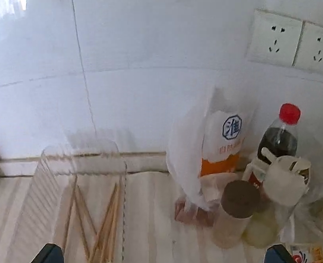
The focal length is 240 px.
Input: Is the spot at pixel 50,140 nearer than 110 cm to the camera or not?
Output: Yes
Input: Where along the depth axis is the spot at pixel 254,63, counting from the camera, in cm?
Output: That's 37.3 cm.
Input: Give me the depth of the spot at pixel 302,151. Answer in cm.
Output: Roughly 36.9 cm from the viewpoint.
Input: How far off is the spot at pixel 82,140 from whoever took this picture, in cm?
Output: 47.1 cm.
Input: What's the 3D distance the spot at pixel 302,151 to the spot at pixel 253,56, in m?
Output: roughly 0.179 m
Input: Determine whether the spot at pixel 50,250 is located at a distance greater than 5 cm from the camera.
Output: Yes
